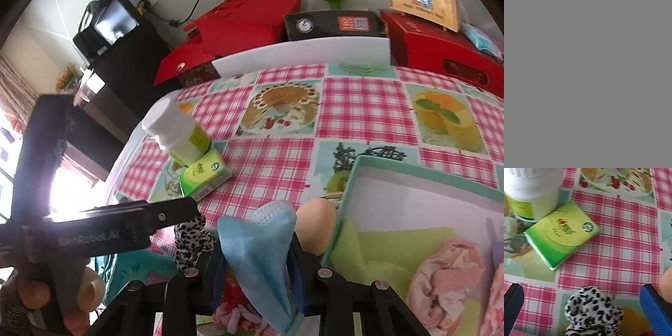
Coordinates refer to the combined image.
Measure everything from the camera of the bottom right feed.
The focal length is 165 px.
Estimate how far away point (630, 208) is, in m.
0.208
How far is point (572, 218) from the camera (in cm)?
16.5
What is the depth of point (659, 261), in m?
0.191
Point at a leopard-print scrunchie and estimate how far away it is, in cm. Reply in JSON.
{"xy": [595, 325], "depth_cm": 12.8}
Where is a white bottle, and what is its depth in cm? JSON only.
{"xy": [531, 170], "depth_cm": 9.8}
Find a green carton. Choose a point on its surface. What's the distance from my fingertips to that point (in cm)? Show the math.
Where the fingertips would meet: at (580, 284), depth ≈ 13.1 cm
Green carton: at (563, 234), depth ≈ 15.8 cm
Forward = object depth - fingertip depth = 15.8 - 13.1 = 2.7 cm
Right of the fingertips ≈ -1.7 cm
Down from the fingertips ≈ -4.2 cm
Total distance = √(forward² + right² + down²) = √(2.7² + (-1.7)² + (-4.2)²) = 5.3 cm
